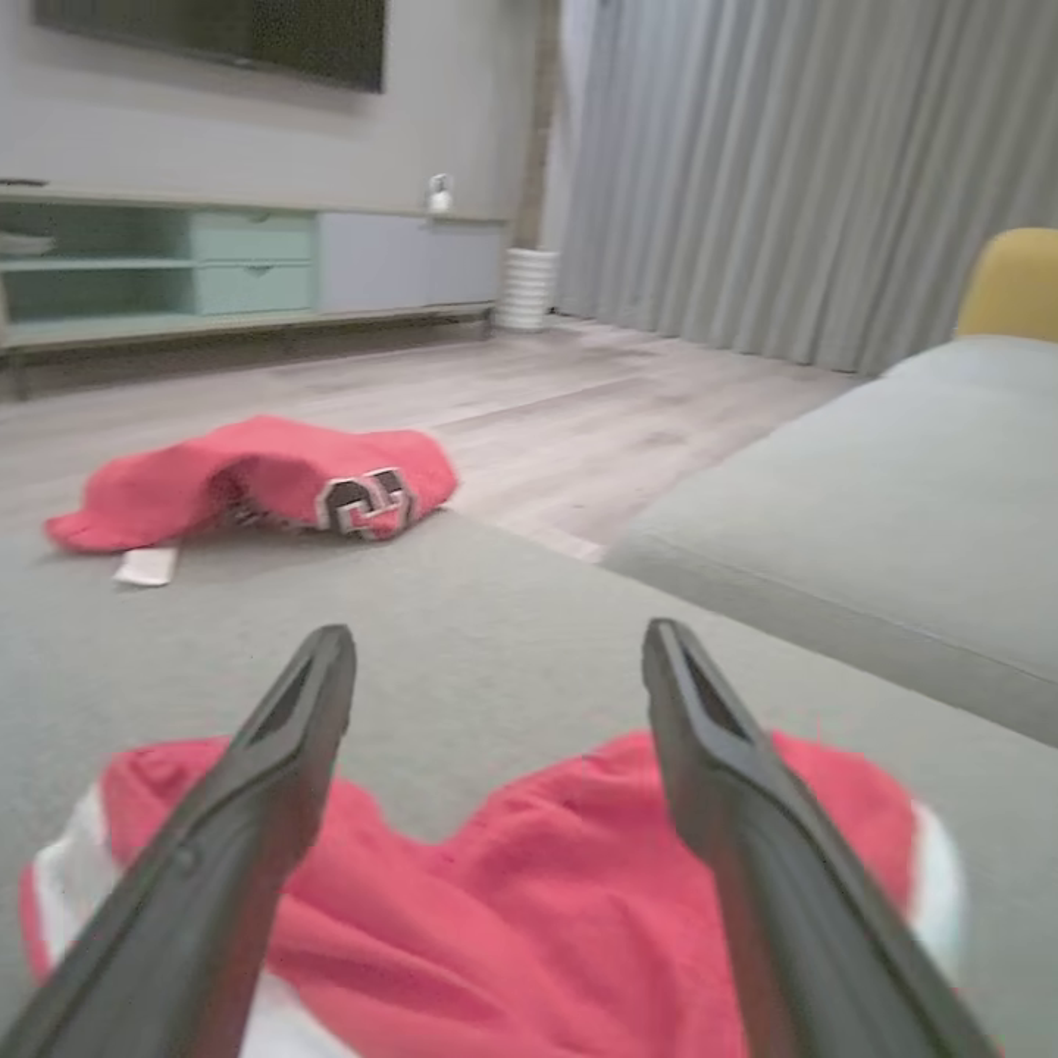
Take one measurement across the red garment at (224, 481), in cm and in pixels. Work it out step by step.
Physical span ≈ 26.0 cm
Edge pixels: (85, 488), (454, 471)
Span in the image = √((454 − 85)² + (488 − 471)²) = 369 px
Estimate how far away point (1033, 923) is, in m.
0.229
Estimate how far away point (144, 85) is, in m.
2.118
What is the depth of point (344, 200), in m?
2.820
